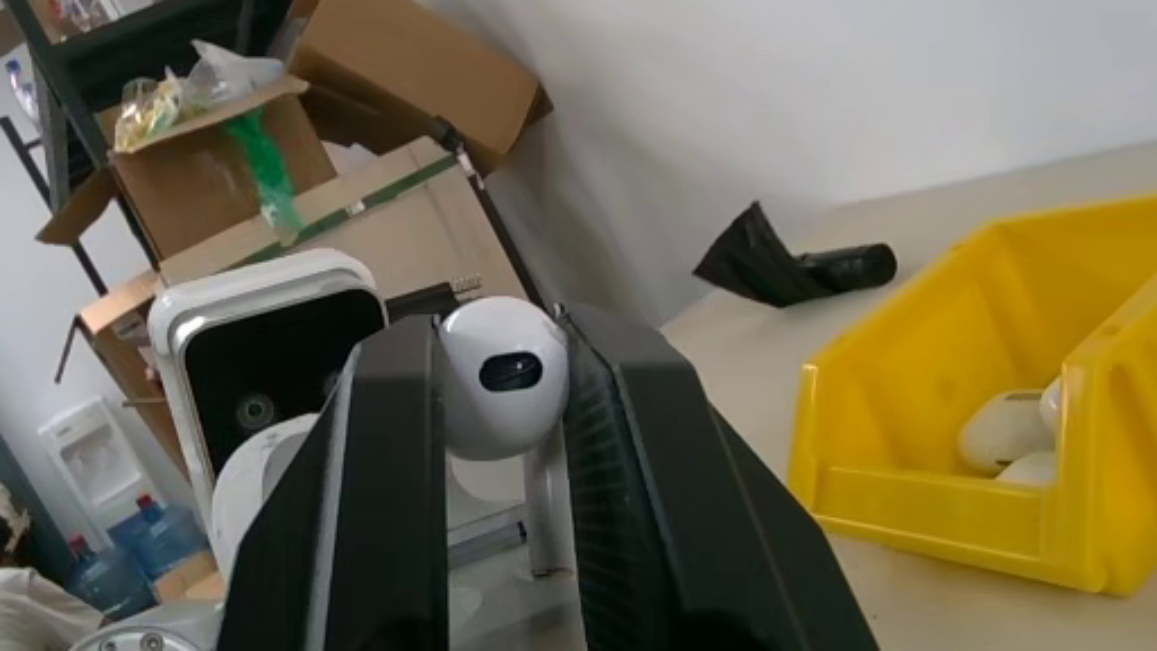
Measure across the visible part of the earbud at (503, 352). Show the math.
True size ≈ 1.8 cm
Edge pixels: (499, 296), (512, 456)
Size in the image = √((512 − 499)² + (456 − 296)²) = 161 px
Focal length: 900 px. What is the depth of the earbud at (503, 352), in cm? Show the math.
Distance from the camera = focal length × true size / size in the image = 900 × 1.8 / 161 = 10.1 cm
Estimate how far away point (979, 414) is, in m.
0.387
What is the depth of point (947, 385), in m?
0.411
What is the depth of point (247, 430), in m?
0.182
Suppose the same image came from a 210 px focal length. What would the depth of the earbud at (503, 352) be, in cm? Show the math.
Distance from the camera = focal length × true size / size in the image = 210 × 1.8 / 161 = 2.3 cm
